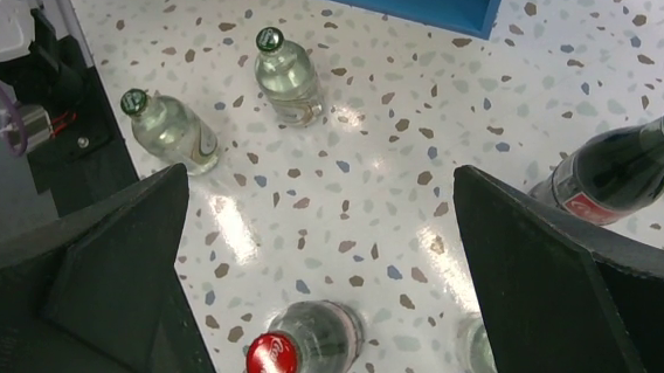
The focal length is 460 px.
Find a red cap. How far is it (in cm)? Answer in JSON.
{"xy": [271, 356], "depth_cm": 23.0}
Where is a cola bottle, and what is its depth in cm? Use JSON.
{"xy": [624, 166], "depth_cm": 30.7}
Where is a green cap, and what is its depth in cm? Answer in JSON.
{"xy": [271, 36], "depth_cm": 44.0}
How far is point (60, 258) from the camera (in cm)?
7.8
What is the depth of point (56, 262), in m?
0.08
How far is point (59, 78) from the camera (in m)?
0.58
